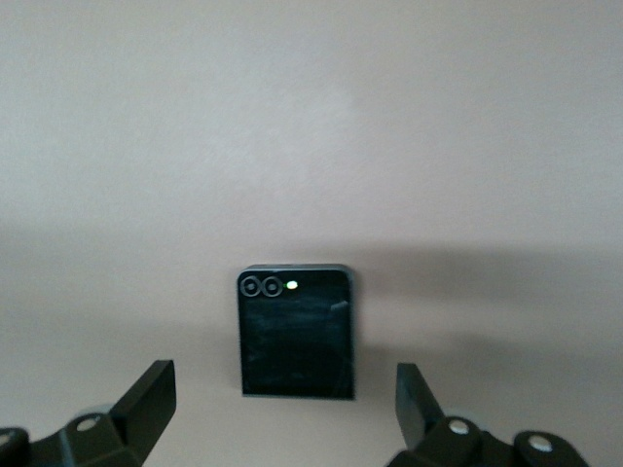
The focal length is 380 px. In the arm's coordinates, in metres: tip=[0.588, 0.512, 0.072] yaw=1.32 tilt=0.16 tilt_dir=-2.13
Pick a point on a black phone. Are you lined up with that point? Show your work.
Black phone: at (295, 306)
Where the gripper would land: (312, 323)
Error right in the image: about -0.010 m
Error up in the image: about 0.011 m
Image right, in the arm's axes = (cos(yaw), sin(yaw)) = (cos(1.32), sin(1.32)) = (0.248, 0.969)
Image up, in the arm's axes = (-sin(yaw), cos(yaw)) = (-0.969, 0.248)
Move = error right * image right + error up * image up = -0.010 * (0.248, 0.969) + 0.011 * (-0.969, 0.248) = (-0.013, -0.007) m
Target = tip + move = (0.588, 0.512) + (-0.013, -0.007) = (0.575, 0.505) m
Length of the move = sqrt((-0.013)^2 + (-0.007)^2) = 0.015 m
Lined up (within 0.02 m)? 0.015 < 0.02, so yes
